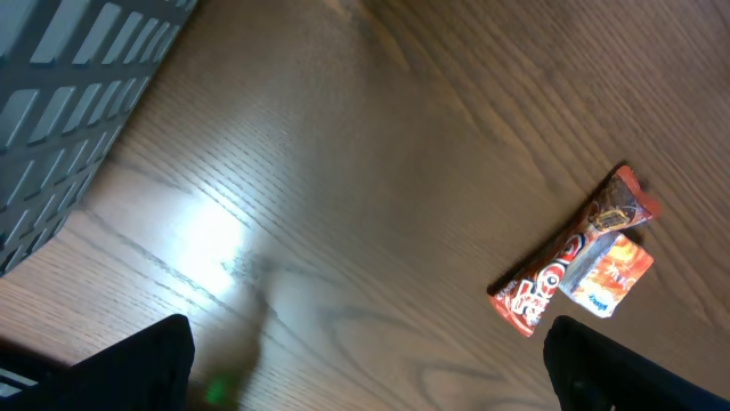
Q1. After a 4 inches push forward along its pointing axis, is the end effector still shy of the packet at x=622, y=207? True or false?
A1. True

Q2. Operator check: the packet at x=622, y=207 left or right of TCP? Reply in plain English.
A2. To grasp the packet at x=622, y=207, the jaws have to slide right.

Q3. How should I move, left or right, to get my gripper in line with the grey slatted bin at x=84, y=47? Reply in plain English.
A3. The grey slatted bin lies to the gripper's left.

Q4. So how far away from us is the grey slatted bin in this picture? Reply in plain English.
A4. The camera sees the grey slatted bin at a depth of 5.9 inches.

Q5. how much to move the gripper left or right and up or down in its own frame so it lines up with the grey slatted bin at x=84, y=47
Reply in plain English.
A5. To line the gripper up with the grey slatted bin at x=84, y=47 in its own frame, it should move 4.5 inches to the left and 2.5 inches up.

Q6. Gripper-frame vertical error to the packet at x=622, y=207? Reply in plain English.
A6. The gripper's vertical error to the packet at x=622, y=207, expressed in its own frame, is 2.8 inches down.

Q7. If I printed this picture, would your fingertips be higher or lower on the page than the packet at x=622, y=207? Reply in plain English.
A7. The fingertips are lower in the picture.

